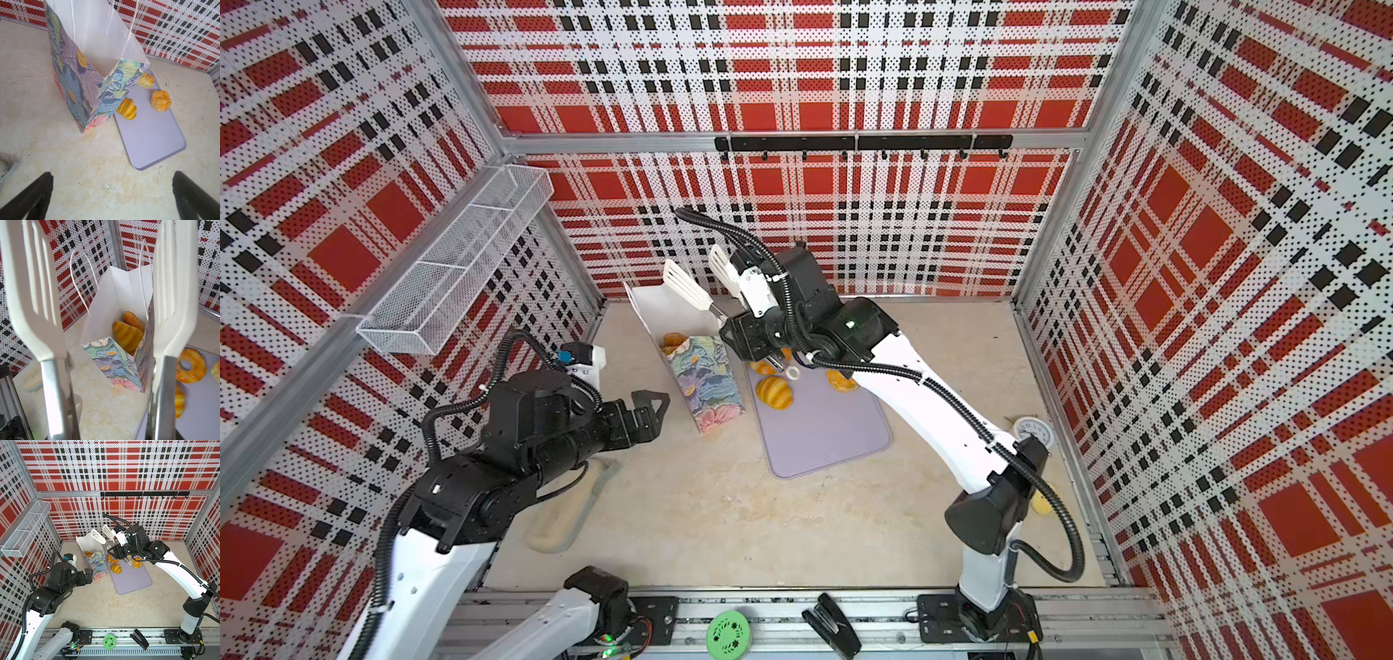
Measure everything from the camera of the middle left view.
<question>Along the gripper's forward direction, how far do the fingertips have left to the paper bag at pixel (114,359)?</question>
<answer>17.5 cm</answer>
